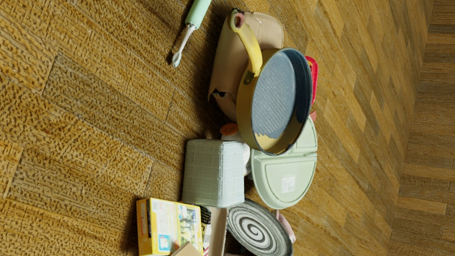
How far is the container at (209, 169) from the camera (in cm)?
93.5
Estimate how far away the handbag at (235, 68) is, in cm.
97.7
